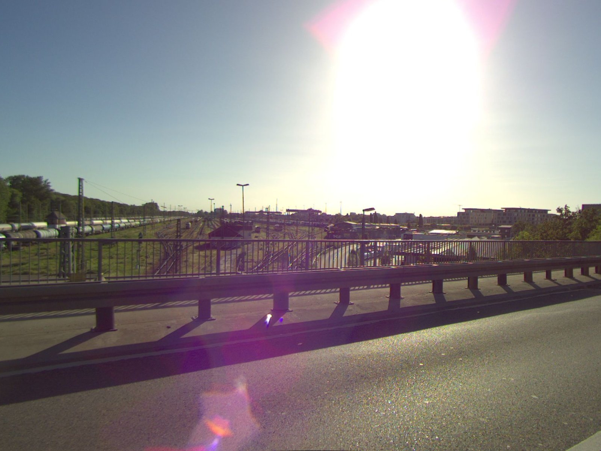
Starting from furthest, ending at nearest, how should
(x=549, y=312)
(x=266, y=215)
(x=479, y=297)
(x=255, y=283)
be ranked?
(x=266, y=215)
(x=479, y=297)
(x=549, y=312)
(x=255, y=283)

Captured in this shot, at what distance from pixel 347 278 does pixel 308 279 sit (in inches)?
32.6

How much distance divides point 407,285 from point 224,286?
16.1 feet

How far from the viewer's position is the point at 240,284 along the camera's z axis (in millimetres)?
5758

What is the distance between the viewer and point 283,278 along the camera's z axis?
6.13 metres

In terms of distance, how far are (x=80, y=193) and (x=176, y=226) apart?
21807 mm

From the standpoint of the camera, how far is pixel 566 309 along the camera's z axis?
6896 millimetres

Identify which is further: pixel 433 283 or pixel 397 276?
pixel 433 283

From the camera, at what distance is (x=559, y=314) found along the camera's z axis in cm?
657

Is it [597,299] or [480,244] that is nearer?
[597,299]

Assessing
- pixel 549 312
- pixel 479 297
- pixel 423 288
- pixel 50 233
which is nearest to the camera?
pixel 549 312

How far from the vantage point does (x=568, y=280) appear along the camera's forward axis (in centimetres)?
1043

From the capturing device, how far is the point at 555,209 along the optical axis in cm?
6045

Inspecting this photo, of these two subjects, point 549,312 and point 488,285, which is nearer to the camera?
point 549,312

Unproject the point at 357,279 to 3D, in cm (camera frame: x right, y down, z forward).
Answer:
(107, 97, 685)

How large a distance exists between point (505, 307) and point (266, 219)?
54.4 metres

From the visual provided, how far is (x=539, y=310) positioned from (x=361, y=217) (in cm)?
1748

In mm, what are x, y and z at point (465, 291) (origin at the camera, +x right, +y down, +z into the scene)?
(3804, 1464, 8321)

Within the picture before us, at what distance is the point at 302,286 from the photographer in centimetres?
621

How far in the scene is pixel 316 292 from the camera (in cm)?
765

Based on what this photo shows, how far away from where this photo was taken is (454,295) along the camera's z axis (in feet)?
26.0

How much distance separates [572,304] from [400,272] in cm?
370

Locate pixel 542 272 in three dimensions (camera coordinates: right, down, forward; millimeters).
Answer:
(8046, 1503, 11889)
